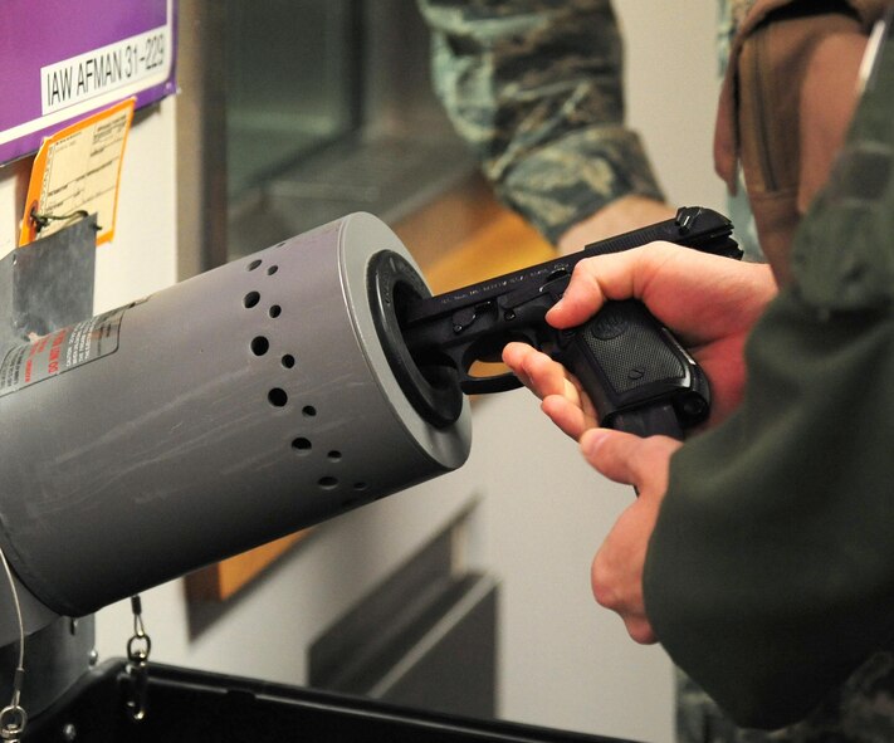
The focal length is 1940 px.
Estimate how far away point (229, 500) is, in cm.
92.6
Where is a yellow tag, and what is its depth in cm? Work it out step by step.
Pixel: (78, 175)
Edge pixels: (22, 245), (128, 98)
Size in the image = √((128 - 22)² + (245 - 98)²) = 181 px
Real size ≈ 9.9 cm
Distance = focal length · real size / size in the image = 1940 · 9.9 / 181 = 106.1 cm
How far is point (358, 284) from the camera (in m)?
0.92
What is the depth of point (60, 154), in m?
1.04
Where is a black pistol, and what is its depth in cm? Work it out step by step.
Pixel: (587, 350)
Edge pixels: (391, 330), (670, 335)
Size in the image = √((670 - 391)² + (335 - 330)²) = 279 px
Real size ≈ 13.6 cm
Distance = focal length · real size / size in the image = 1940 · 13.6 / 279 = 94.6 cm
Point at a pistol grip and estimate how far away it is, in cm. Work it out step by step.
Pixel: (635, 371)
Edge pixels: (579, 326), (697, 423)
Size in the image = √((697 - 579)² + (423 - 326)²) = 153 px
Real size ≈ 7.3 cm
Distance = focal length · real size / size in the image = 1940 · 7.3 / 153 = 92.6 cm
